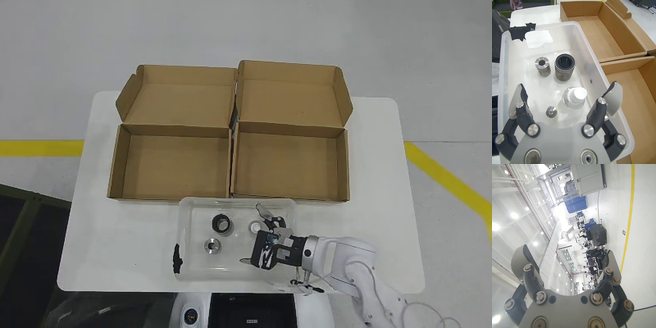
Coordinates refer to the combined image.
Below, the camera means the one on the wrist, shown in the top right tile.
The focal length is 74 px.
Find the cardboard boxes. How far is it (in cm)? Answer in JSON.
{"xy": [602, 38], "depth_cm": 31.2}
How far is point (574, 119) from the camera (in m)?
0.200
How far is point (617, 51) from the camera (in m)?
0.291
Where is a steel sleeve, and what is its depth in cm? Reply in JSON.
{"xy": [543, 67], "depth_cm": 19.5}
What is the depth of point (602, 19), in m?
0.352
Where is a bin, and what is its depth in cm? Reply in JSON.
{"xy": [501, 65], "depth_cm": 14.2}
